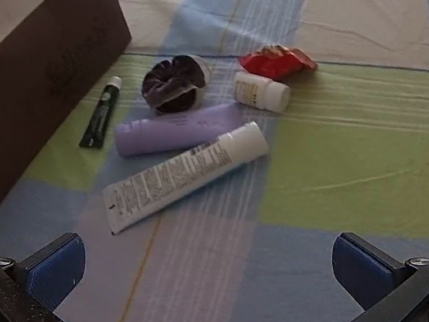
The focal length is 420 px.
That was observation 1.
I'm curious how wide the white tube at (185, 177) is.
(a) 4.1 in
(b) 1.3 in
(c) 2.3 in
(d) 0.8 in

b

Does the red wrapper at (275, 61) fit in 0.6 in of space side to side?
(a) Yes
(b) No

b

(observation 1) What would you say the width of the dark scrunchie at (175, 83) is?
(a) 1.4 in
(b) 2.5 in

b

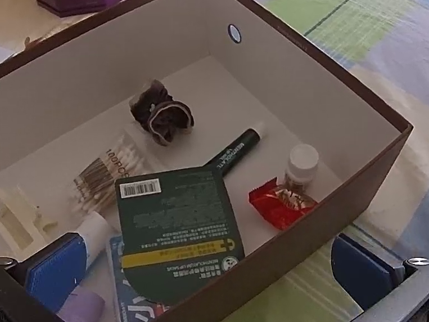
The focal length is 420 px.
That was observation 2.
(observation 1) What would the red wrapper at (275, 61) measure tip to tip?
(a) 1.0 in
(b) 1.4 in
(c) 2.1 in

c

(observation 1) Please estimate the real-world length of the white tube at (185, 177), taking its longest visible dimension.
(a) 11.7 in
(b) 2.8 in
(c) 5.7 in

c

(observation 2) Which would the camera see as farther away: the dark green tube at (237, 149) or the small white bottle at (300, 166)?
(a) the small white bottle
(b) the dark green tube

b

